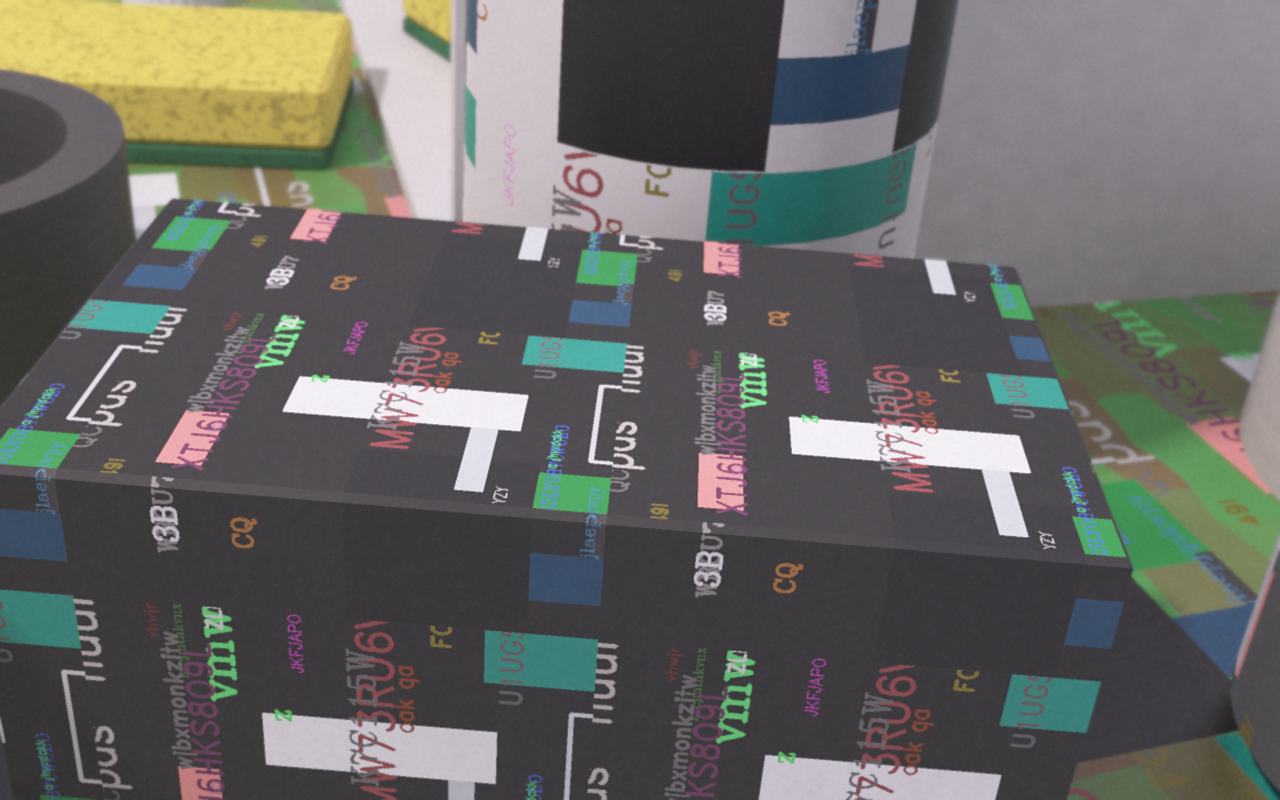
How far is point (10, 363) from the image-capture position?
0.977ft

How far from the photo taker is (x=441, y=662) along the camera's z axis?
0.560 feet

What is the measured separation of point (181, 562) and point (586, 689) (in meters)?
0.047

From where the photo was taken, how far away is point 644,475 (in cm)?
16.7

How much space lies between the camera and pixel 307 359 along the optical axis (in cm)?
18.4

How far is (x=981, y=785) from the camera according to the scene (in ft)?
0.578

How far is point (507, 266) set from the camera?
211mm

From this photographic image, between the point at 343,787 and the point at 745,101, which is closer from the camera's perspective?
the point at 343,787

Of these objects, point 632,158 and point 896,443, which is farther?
point 632,158

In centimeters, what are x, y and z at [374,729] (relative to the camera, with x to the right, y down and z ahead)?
(-3.1, 3.9, 17.6)

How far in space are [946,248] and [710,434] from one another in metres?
0.213

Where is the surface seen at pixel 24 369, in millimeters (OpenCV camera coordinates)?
(-123, -6, 301)

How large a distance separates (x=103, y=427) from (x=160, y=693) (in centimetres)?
3.2

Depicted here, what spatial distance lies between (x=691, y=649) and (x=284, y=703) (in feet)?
0.158

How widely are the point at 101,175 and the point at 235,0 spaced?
0.955ft

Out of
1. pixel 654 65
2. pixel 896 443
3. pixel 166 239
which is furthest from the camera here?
pixel 654 65

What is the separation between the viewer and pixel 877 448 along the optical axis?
175mm

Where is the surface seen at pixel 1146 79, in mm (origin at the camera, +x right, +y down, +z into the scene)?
(122, -77, 364)

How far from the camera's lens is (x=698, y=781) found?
7.01 inches

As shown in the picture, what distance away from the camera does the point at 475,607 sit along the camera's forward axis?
6.55 inches

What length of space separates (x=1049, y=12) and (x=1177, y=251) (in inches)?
3.23

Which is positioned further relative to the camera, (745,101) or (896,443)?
(745,101)

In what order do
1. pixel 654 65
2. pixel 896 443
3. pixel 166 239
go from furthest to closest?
pixel 654 65
pixel 166 239
pixel 896 443
